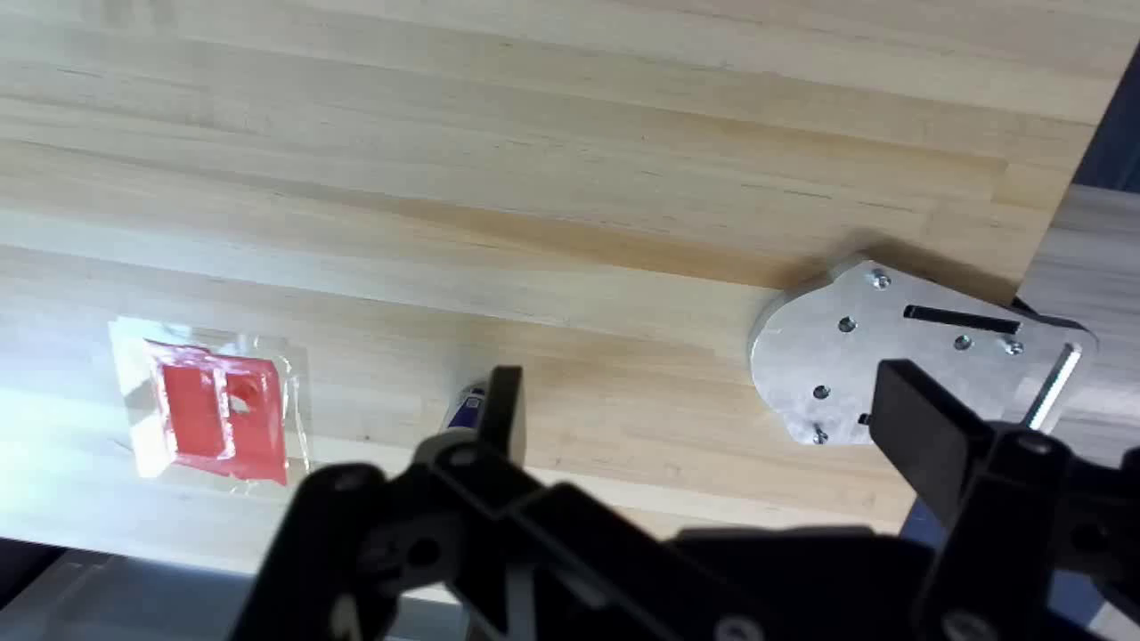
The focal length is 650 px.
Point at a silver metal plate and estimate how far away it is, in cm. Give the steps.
Position in the image: (833, 326)
Edge pixels: (750, 353), (1096, 343)
Apparent size = sqrt((1096 - 750)^2 + (353 - 343)^2) = 346 px
Actual size ≈ 28.6 cm
Depth = focal length * actual size / apparent size = 650 * 28.6 / 346 = 53.7 cm
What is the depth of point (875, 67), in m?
0.480
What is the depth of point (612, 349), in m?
0.603
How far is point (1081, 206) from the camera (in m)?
1.292
